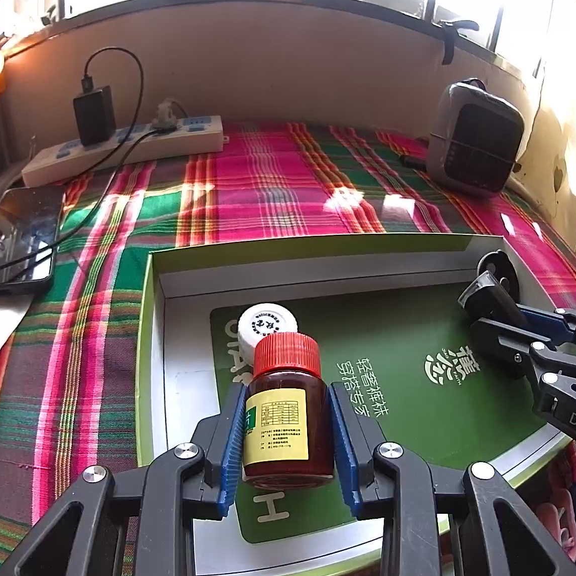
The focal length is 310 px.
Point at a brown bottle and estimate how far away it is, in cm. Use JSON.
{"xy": [289, 431], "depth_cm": 9.2}
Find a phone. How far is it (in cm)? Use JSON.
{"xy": [24, 225], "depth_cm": 18.1}
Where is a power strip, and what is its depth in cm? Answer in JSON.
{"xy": [200, 135], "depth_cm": 28.7}
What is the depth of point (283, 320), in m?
0.14
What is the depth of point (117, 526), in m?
0.06
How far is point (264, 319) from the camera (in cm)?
14.1
